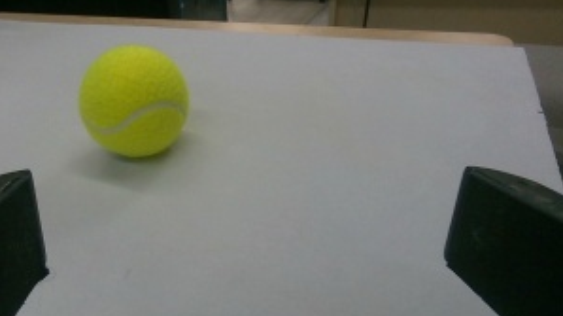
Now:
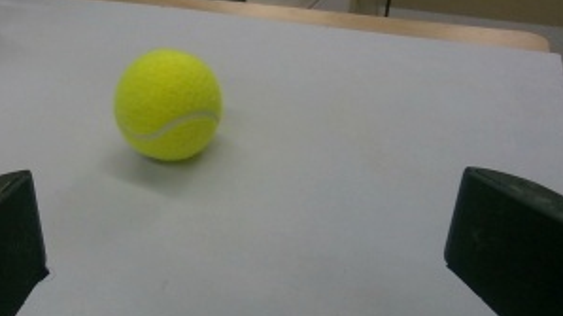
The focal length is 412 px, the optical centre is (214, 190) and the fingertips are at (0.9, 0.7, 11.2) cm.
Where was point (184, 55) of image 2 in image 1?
[147, 49]
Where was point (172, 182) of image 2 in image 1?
[141, 177]
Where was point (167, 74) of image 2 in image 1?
[129, 65]
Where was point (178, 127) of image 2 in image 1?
[142, 118]
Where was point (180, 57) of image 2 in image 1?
[143, 51]
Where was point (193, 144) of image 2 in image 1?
[160, 138]
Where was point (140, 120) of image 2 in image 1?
[104, 112]
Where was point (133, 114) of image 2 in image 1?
[96, 107]
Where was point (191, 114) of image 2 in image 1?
[155, 104]
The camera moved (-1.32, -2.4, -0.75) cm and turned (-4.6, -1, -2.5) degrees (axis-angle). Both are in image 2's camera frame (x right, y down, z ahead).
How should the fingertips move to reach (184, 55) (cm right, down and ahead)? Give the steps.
Same point in image 1: (147, 49)
Lens distortion: small
Without the rotation = (147, 49) rotated by (4.6, 1, 2.5) degrees = (159, 9)
Disparity in y = 9 - 55 = -46 px
Pixels from centre = 9 - 190 = -181 px
Depth = (focal length * move down - pixels from centre * move ahead) / disparity = (412 * (-2.4) - (-181) * (-0.75)) / (-46) = (-988.8 - 135.75) / (-46) = -1124.55 / (-46) = 24.4 cm
Right of the camera = (x - centre x) * depth / focal length = (184 - 214) * 24.4 / 412 = -1.8 cm
Down from the camera = (y - centre y) * depth / focal length = (55 - 190) * 24.4 / 412 = -8.0 cm
From the fingertips = (right, down, depth) - fingertips = (-1.8, -8.0, 24.4) - (0.9, 0.7, 11.2) = (-2.7, -8.7, 13.2) cm
Is that point where the fingertips would close? no
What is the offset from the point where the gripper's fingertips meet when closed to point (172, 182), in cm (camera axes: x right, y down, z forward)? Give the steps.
Same point in image 1: (141, 177)
Lens distortion: small
Without the rotation = (141, 177) rotated by (4.6, 1, 2.5) degrees = (149, 141)
Disparity in y = 141 - 182 = -41 px
Pixels from centre = 141 - 190 = -49 px
Depth = (focal length * move down - pixels from centre * move ahead) / disparity = (412 * (-2.4) - (-49) * (-0.75)) / (-41) = (-988.8 - 36.75) / (-41) = -1025.55 / (-41) = 25.0 cm
Right of the camera = (x - centre x) * depth / focal length = (172 - 214) * 25.0 / 412 = -2.5 cm
Down from the camera = (y - centre y) * depth / focal length = (182 - 190) * 25.0 / 412 = -0.5 cm
From the fingertips = (right, down, depth) - fingertips = (-2.5, -0.5, 25.0) - (0.9, 0.7, 11.2) = (-3.4, -1.2, 13.8) cm
Is that point where the fingertips would close? no
